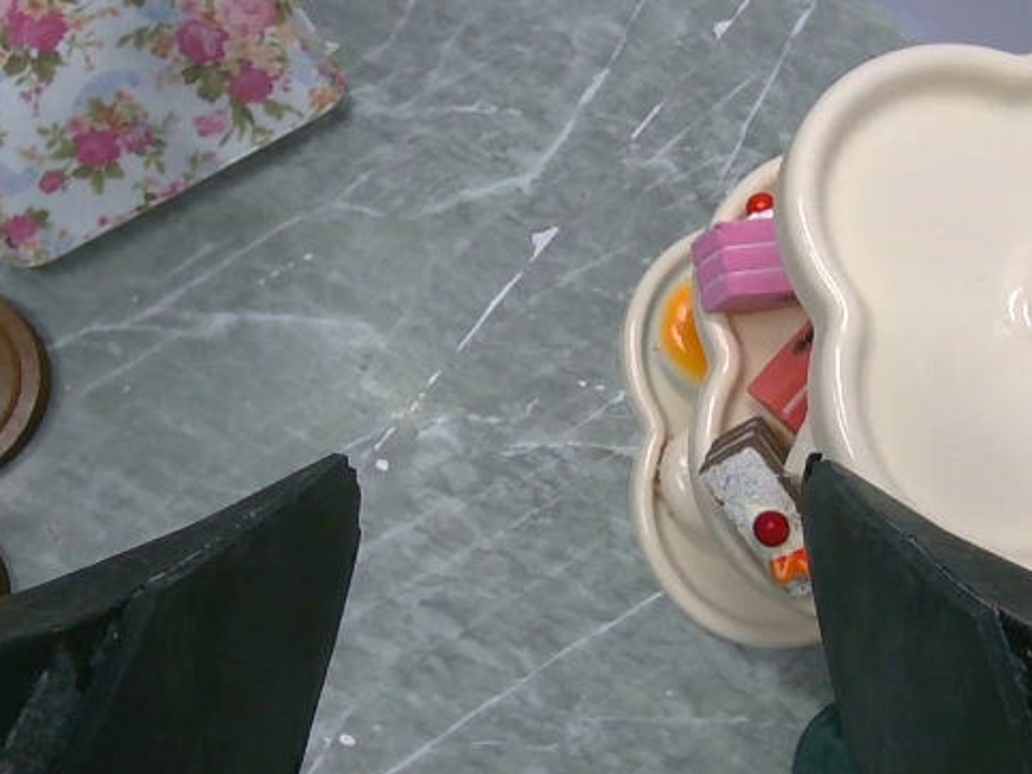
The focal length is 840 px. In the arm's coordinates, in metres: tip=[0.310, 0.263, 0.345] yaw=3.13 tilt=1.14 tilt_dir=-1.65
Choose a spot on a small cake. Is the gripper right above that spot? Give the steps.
Small cake: pixel (742, 473)
Going straight down, the gripper lands at: (517, 553)
Error right in the image ≈ 0.079 m
Error up in the image ≈ 0.024 m
Image right, in the arm's axes = (cos(yaw), sin(yaw)) = (cos(3.13), sin(3.13)) = (-1.000, 0.012)
Image up, in the arm's axes = (-sin(yaw), cos(yaw)) = (-0.012, -1.000)
Move = error right · image right + error up · image up = 0.079 · (-1.000, 0.012) + 0.024 · (-0.012, -1.000) = (-0.079, -0.023) m
Goal = tip + move = (0.310, 0.263) + (-0.079, -0.023) = (0.231, 0.240) m
Distance to move = √((-0.079)² + (-0.023)²) = 0.082 m
Lined up (within 0.02 m)? 0.082 ≥ 0.02, so no
